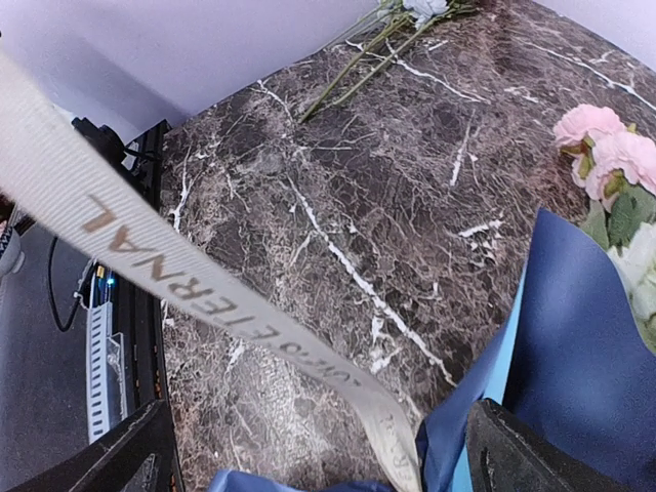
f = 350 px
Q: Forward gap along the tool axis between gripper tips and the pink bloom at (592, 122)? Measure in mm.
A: about 181 mm
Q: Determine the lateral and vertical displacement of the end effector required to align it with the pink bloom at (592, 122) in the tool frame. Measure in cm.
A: right: 22.8 cm, up: 8.7 cm
